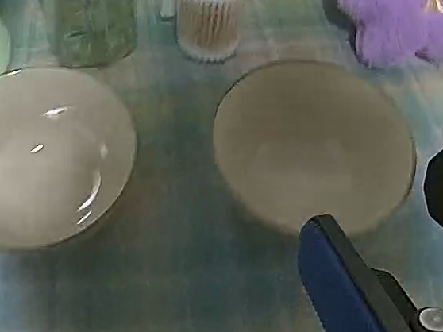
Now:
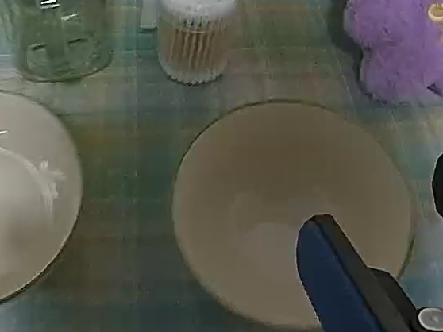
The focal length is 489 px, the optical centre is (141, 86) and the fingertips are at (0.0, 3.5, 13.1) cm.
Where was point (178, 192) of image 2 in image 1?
[216, 142]
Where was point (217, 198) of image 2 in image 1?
[248, 147]
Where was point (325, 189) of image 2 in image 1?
[336, 137]
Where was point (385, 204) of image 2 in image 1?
[388, 146]
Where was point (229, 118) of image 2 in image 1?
[252, 78]
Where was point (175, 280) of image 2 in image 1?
[215, 224]
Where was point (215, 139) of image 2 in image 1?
[241, 97]
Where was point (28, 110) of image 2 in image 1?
[81, 81]
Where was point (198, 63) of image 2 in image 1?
[215, 43]
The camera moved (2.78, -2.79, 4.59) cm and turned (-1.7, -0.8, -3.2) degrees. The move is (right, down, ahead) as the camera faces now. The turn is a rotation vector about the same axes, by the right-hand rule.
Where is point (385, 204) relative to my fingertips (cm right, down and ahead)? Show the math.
Same point in image 1: (388, 146)
Lens distortion: too large to triangulate
Depth by eye ≈ 22.7 cm
Right of the camera ≈ 12.7 cm
Down from the camera ≈ 6.2 cm
Offset = (right, down, depth) − fingertips = (12.7, 6.2, 22.7) − (0.0, 3.5, 13.1) = (12.7, 2.7, 9.6) cm
Between the fingers? no
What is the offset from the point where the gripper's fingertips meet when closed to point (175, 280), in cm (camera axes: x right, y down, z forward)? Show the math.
Same point in image 1: (215, 224)
Lens distortion: too large to triangulate
Depth by eye ≈ 26.5 cm
Right of the camera ≈ 2.0 cm
Down from the camera ≈ 11.2 cm
Offset = (right, down, depth) − fingertips = (2.0, 11.2, 26.5) − (0.0, 3.5, 13.1) = (2.0, 7.7, 13.4) cm
Between the fingers? no
